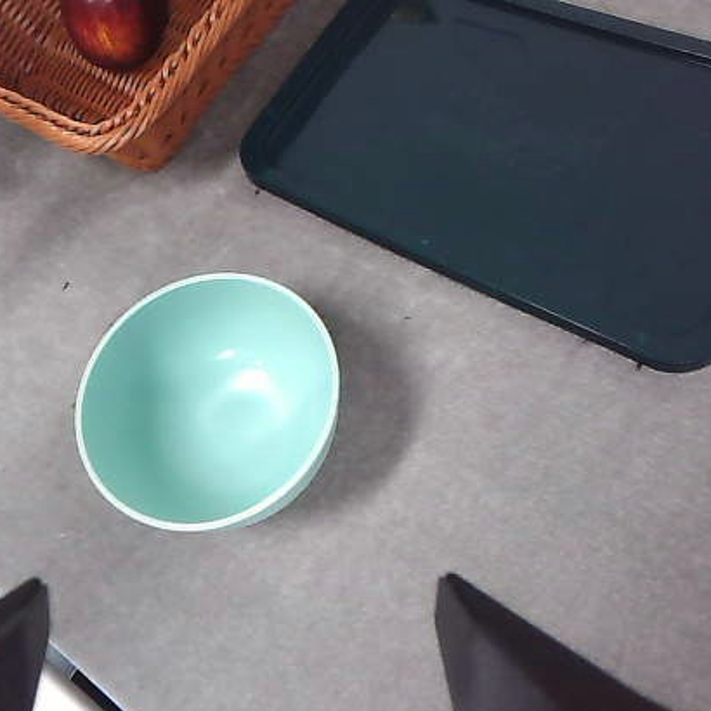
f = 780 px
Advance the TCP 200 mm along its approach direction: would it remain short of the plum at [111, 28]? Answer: yes
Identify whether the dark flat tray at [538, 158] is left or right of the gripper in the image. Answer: right
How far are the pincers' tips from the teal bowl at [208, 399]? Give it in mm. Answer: 267 mm
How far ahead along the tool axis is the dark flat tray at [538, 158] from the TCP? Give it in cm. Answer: 30.3 cm
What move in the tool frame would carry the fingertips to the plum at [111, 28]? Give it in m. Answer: left 0.076 m / up 0.117 m / forward 0.413 m
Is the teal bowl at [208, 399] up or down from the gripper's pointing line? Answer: down
